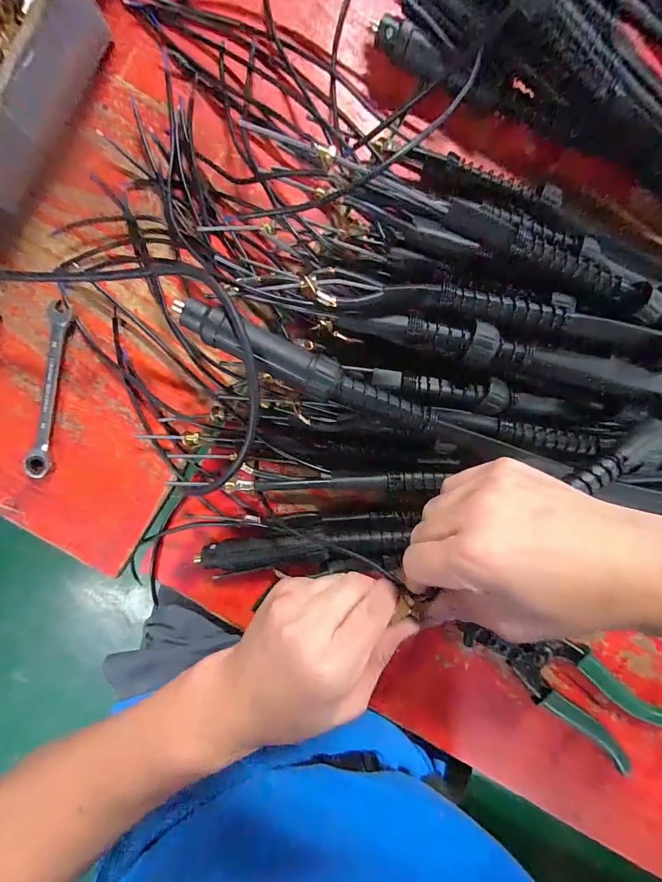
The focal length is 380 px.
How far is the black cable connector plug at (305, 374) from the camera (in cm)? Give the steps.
Edges: (173, 304), (428, 432)
Actual span parallel to the image plane ≈ 19.7 cm
Span in the image = √((428 − 173)² + (432 − 304)²) = 285 px
Distance from the camera = focal length × actual span ÷ span in the image = 380 × 19.7 ÷ 285 = 26.3 cm
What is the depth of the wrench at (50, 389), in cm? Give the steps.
Edges: (61, 301), (35, 479)
Actual span parallel to the image plane ≈ 15.7 cm
Span in the image = √((61 − 35)² + (479 − 301)²) = 180 px
Distance from the camera = focal length × actual span ÷ span in the image = 380 × 15.7 ÷ 180 = 33.1 cm
